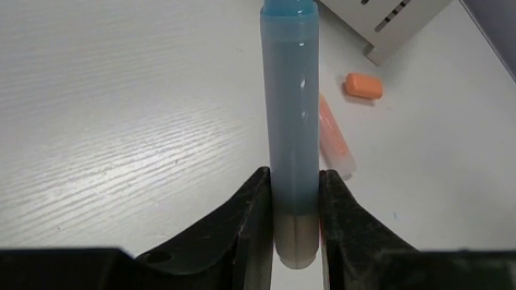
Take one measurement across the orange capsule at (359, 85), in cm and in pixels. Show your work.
Real size ≈ 4.2 cm
Edge pixels: (344, 83), (382, 90)
Size in the image = sqrt((382 - 344)^2 + (90 - 83)^2) = 39 px
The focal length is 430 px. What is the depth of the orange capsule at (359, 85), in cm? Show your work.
Depth = focal length * real size / size in the image = 430 * 4.2 / 39 = 46.3 cm
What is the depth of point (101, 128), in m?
0.300
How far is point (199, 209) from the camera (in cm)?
31.1
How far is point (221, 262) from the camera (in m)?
0.071
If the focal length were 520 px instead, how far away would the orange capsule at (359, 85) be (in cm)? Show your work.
Depth = focal length * real size / size in the image = 520 * 4.2 / 39 = 56.0 cm
